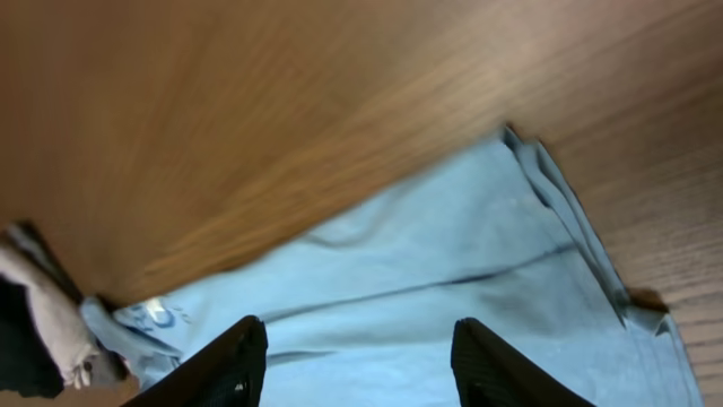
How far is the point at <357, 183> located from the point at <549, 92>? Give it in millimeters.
125 mm
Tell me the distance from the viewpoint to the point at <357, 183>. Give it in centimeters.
24.8 cm
